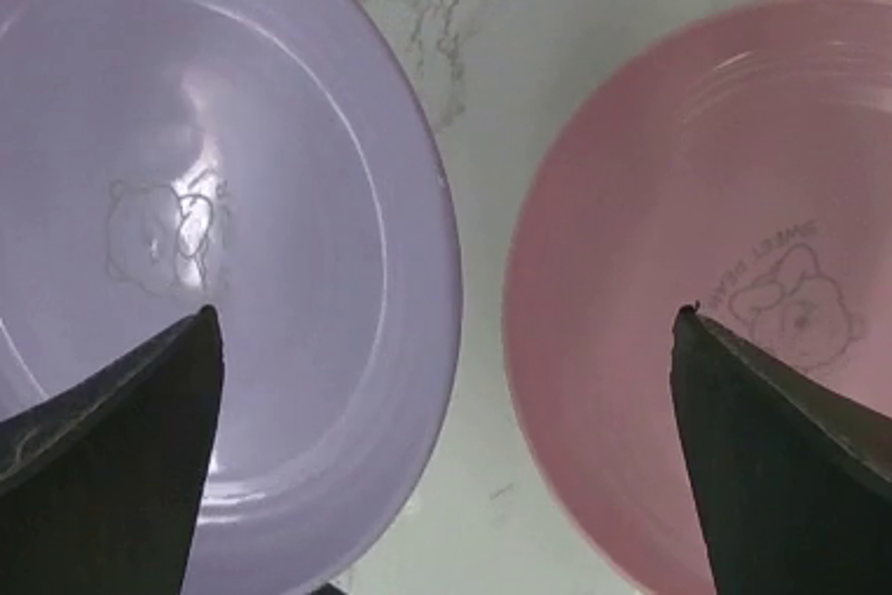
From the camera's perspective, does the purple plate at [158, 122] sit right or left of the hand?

Left.

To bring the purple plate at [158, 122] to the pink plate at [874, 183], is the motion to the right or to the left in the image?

Right.

